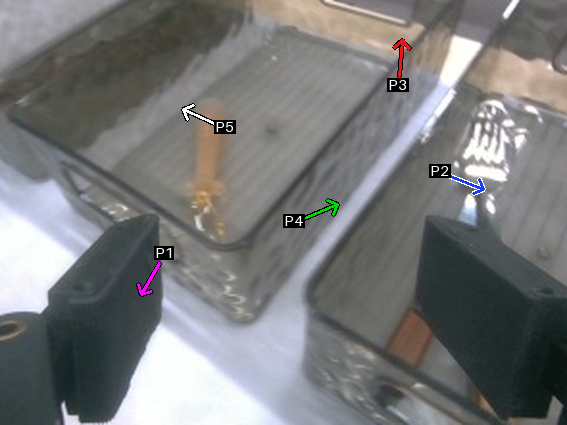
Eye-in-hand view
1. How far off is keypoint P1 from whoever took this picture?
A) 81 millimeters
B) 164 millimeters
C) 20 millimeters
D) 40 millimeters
A) 81 millimeters
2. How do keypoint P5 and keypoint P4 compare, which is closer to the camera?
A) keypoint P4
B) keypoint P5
A) keypoint P4
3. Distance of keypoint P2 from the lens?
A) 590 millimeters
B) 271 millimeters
B) 271 millimeters
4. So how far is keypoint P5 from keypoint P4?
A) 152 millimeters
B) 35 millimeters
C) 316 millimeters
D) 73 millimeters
A) 152 millimeters
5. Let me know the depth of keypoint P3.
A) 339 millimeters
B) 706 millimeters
A) 339 millimeters
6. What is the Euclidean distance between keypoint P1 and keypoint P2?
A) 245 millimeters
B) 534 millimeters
A) 245 millimeters
